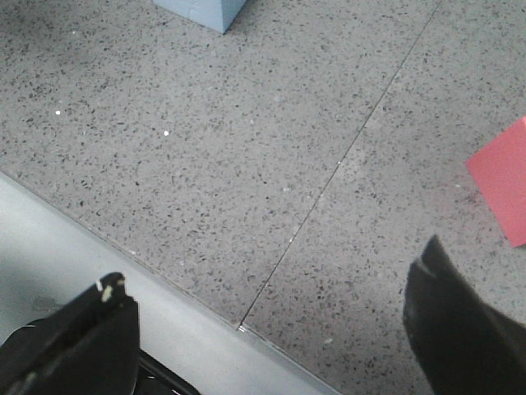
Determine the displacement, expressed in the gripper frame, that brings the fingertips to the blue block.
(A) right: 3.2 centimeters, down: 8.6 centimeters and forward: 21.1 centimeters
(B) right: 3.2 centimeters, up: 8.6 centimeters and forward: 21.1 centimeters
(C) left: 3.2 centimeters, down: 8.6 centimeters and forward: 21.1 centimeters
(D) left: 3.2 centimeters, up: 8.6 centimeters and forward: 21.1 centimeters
D
